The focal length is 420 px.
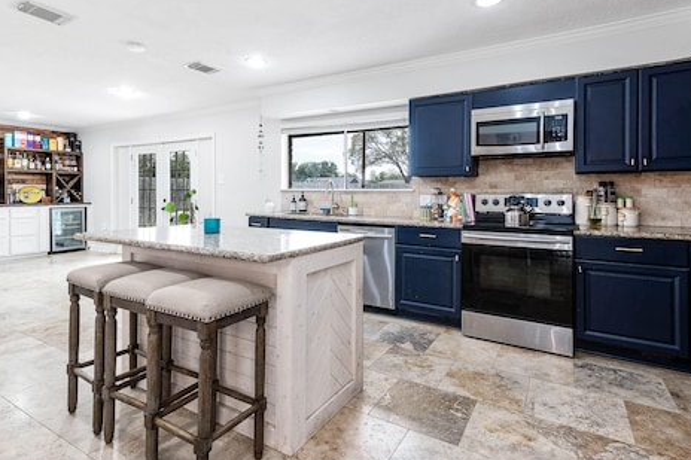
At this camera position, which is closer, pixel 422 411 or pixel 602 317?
pixel 422 411

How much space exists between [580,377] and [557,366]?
166mm

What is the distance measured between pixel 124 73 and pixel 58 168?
4.37 metres

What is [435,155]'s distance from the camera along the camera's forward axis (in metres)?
3.78

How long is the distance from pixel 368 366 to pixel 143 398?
4.48ft

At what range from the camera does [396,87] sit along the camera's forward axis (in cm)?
395

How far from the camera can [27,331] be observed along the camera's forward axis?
11.1 ft

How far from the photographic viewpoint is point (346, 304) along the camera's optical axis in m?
2.32

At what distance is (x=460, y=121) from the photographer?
11.9 feet

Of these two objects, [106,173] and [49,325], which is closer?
[49,325]

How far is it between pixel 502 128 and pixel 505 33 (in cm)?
74

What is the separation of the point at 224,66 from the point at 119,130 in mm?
4177

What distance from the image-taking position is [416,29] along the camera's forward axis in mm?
3045

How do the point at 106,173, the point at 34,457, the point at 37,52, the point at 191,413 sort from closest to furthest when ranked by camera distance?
the point at 34,457
the point at 191,413
the point at 37,52
the point at 106,173

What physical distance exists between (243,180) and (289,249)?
3954mm

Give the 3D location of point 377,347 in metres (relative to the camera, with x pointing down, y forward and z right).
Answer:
(0.86, 3.18, 0.23)

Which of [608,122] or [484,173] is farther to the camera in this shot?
[484,173]

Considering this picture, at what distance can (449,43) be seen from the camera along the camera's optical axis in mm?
3336

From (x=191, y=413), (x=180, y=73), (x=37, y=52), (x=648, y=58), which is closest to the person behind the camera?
(x=191, y=413)

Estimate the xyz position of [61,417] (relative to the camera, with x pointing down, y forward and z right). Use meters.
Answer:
(0.95, 2.16, -1.46)

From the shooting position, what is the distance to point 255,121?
17.6 feet

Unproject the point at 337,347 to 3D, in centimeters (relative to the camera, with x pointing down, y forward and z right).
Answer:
(62, 226, -5)

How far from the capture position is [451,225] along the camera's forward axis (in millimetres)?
3463
